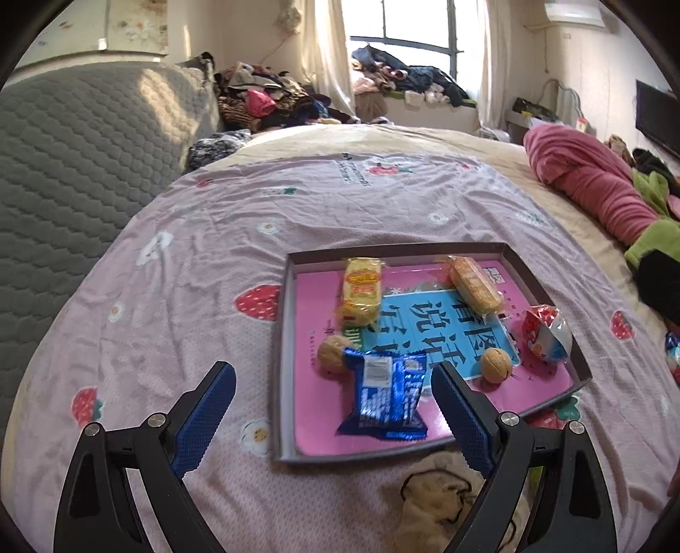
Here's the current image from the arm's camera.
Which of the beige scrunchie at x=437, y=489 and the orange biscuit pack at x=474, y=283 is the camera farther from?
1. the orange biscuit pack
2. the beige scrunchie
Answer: 1. the orange biscuit pack
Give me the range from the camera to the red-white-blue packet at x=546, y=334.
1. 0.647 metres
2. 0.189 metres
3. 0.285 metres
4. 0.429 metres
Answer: 2. 0.189 metres
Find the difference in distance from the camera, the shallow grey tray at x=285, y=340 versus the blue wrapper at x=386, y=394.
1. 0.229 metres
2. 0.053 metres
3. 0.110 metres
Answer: 2. 0.053 metres
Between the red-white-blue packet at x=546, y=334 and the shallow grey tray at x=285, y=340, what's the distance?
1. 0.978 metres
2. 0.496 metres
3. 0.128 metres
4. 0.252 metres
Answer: 4. 0.252 metres
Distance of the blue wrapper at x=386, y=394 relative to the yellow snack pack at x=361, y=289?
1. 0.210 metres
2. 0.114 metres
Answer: 2. 0.114 metres
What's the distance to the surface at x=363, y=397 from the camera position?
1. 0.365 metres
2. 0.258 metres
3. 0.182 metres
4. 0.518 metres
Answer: 3. 0.182 metres
